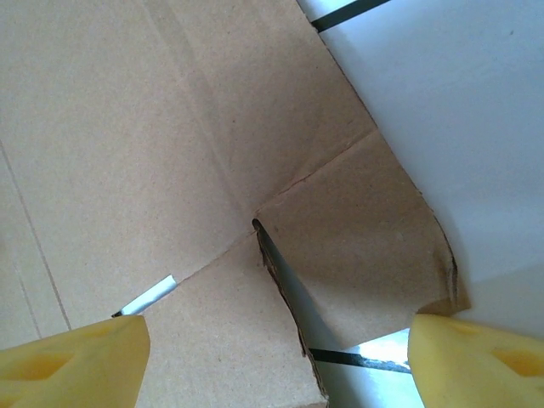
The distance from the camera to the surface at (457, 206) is 3.2 inches.
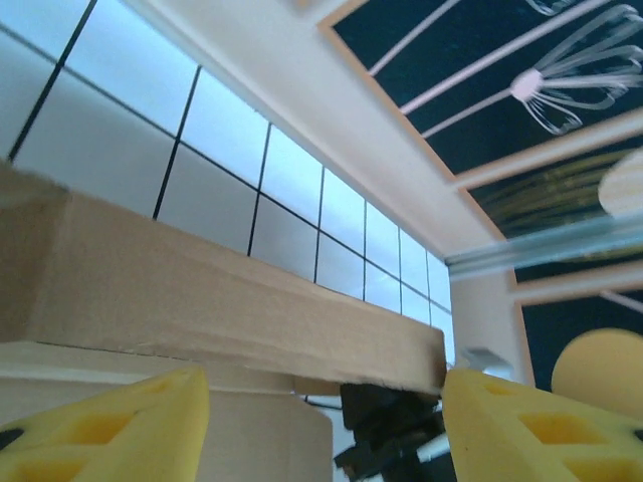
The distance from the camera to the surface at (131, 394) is 3.0 inches.
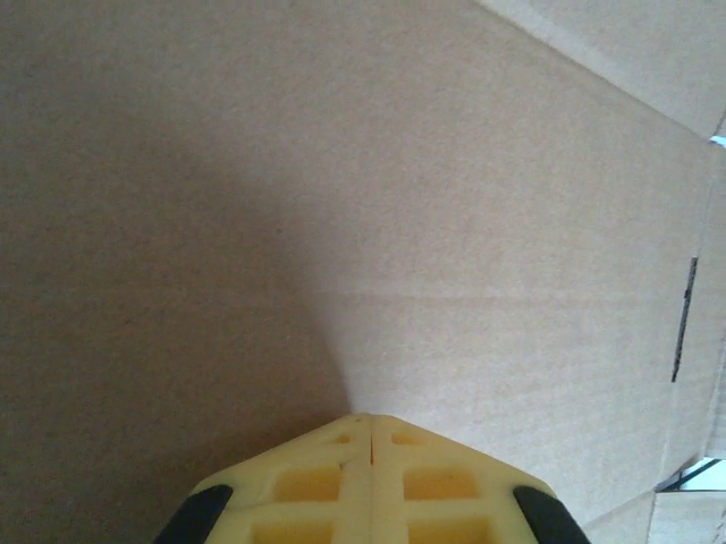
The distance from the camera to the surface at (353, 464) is 2.8 inches.
